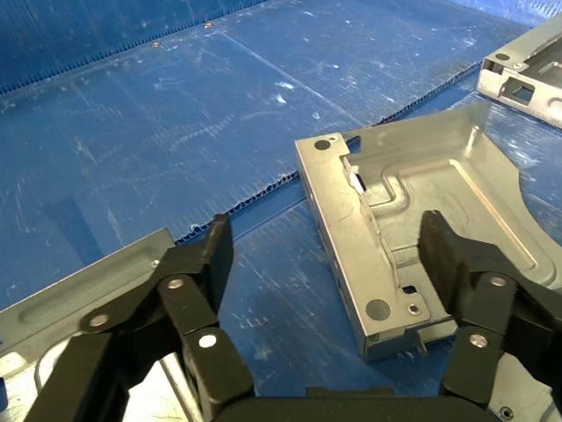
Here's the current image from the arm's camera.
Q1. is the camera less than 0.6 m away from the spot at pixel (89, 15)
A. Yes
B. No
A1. A

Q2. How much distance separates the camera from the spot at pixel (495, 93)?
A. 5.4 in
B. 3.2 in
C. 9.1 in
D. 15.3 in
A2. C

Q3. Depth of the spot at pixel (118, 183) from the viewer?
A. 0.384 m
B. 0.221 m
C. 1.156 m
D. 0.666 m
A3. B

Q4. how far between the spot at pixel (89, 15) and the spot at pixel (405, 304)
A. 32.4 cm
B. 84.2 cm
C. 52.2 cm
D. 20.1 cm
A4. A

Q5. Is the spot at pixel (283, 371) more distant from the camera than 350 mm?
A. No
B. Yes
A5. A

